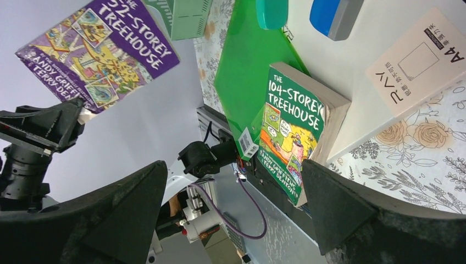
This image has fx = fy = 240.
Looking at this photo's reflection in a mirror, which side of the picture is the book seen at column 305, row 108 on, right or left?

left

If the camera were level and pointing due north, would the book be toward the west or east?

east

